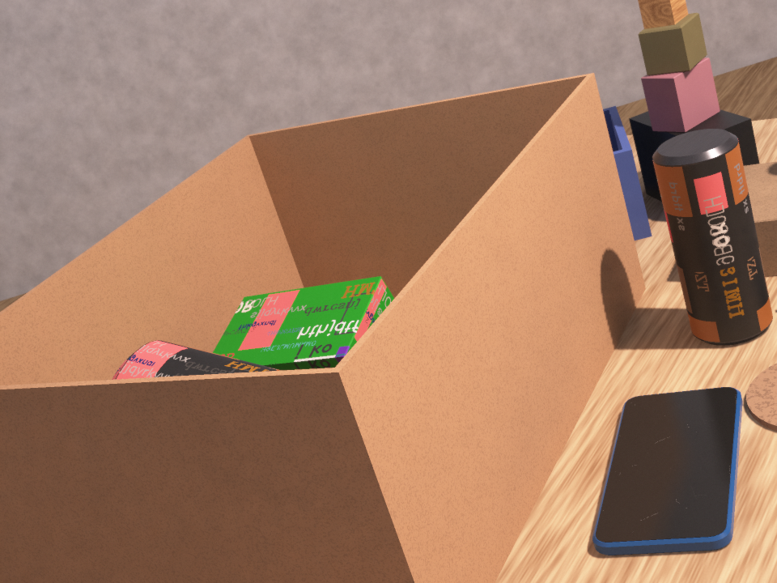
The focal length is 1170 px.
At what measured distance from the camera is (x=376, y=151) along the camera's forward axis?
2.995 feet

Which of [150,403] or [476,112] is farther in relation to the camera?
[476,112]

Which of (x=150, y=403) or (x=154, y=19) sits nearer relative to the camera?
(x=150, y=403)

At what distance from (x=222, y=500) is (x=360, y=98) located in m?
3.108

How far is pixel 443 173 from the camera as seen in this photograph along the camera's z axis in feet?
2.944

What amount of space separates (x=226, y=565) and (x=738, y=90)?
315.1 cm

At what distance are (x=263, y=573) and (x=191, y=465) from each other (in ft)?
0.222

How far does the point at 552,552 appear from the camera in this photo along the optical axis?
62.3 cm

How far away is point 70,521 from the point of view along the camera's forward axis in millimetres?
632

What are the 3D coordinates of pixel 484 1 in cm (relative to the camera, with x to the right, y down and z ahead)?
(28.8, -87.2, 351.5)

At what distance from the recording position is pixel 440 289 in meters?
0.587

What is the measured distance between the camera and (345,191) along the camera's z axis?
943 millimetres

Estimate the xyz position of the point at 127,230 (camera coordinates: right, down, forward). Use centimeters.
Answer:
(-18.4, -4.3, 82.3)

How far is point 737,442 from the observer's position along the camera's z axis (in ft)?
2.140

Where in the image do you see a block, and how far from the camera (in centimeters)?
(681, 98), 93.3 centimeters

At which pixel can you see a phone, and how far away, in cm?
(672, 474), 64.0 cm

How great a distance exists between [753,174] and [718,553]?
400mm

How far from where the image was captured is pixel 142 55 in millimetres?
3510

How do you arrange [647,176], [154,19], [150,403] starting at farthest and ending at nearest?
[154,19]
[647,176]
[150,403]
